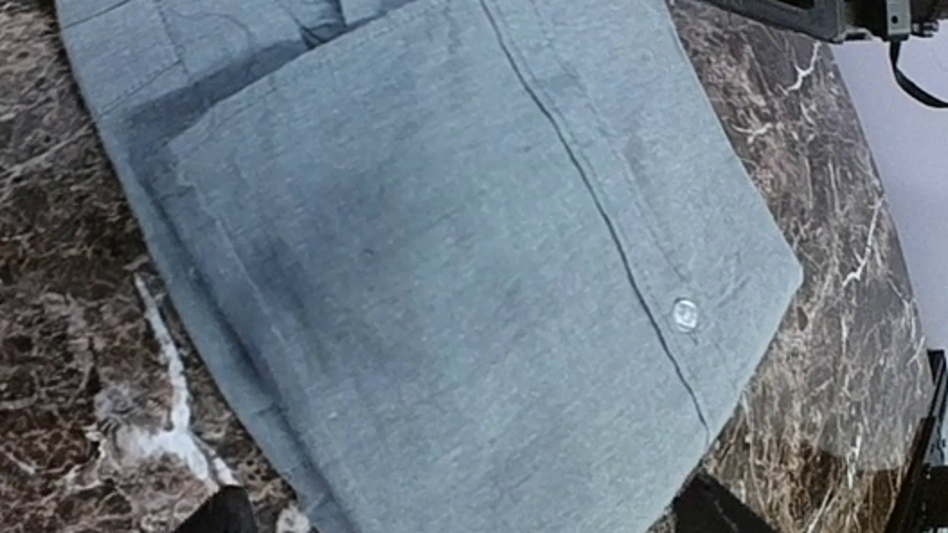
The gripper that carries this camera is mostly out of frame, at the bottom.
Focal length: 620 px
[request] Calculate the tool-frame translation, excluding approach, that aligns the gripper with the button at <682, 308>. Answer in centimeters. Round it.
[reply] 9 cm right; 5 cm down
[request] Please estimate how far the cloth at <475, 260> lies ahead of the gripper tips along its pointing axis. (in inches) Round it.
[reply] 4 in
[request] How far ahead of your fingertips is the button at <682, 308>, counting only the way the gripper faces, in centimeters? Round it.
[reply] 13 cm
